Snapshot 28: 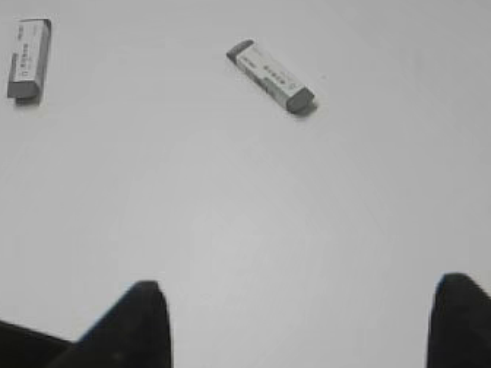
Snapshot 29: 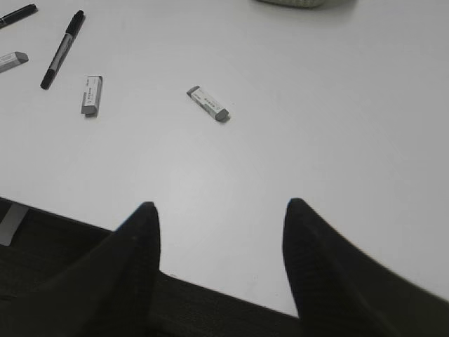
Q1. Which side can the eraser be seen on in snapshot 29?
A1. left

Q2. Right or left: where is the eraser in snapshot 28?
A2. left

